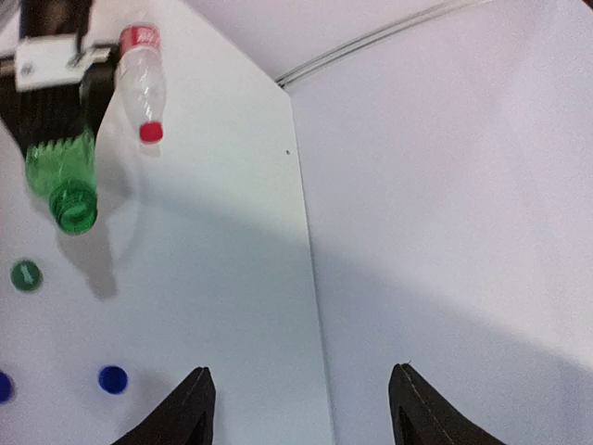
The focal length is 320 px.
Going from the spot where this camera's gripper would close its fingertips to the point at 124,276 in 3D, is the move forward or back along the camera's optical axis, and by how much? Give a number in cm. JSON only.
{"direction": "forward", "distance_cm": 22.5}

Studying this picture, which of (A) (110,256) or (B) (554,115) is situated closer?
(A) (110,256)

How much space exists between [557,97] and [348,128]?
51.5 centimetres

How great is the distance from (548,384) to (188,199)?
2.270 feet

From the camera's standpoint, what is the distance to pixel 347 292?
65.7 cm

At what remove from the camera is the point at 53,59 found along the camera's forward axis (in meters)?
0.11

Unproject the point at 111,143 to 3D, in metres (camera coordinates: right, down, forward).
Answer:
(-0.237, -0.099, 0.347)

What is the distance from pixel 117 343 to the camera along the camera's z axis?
283 mm

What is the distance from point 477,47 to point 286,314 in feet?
2.51

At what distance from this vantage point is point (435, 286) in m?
0.56

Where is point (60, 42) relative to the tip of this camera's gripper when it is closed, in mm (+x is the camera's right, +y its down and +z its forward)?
(-144, -161, 39)

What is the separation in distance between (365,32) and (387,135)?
1.120 feet

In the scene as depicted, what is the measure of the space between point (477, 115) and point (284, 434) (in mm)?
735

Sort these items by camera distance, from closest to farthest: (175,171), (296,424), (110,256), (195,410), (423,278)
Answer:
(195,410) < (110,256) < (175,171) < (296,424) < (423,278)

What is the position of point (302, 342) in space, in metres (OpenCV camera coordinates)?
(0.009, 0.235, 0.584)

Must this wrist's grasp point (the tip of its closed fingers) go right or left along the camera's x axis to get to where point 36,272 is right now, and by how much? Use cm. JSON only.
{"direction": "left", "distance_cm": 24.8}

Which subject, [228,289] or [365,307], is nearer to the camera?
[228,289]

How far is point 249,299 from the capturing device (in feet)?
1.63

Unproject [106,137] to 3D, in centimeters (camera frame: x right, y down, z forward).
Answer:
(-24.3, -10.6, 34.0)

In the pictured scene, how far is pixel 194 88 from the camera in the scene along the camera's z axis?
1.708 feet

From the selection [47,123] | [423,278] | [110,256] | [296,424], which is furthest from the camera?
[423,278]

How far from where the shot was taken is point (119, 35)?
386mm

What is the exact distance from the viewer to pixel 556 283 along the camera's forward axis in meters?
0.43

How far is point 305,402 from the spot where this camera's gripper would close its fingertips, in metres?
0.52

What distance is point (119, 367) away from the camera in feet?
0.88

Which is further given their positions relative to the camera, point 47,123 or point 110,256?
point 110,256

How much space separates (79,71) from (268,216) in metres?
0.50
